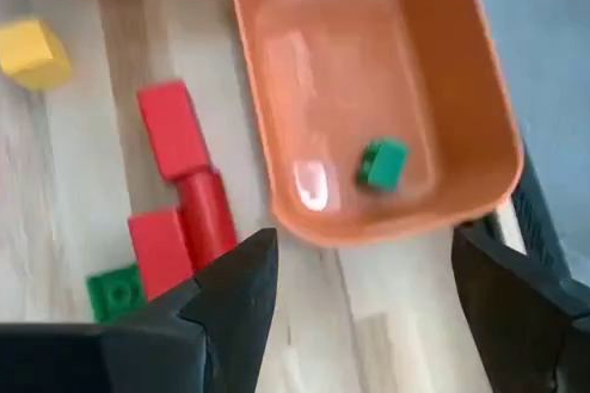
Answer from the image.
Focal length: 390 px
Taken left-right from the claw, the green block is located 2.6 cm right.
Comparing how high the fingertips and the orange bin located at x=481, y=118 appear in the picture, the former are lower.
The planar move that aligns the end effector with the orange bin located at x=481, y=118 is 8.6 cm right and 0.6 cm up.
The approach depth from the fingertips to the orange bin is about 14.5 cm.
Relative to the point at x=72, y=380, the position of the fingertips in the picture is higher.
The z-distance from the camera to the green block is 25.5 cm.
